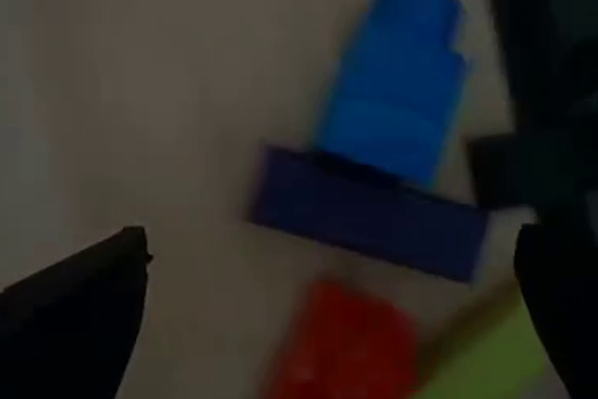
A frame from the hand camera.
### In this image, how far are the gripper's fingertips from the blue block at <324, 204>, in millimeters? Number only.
50

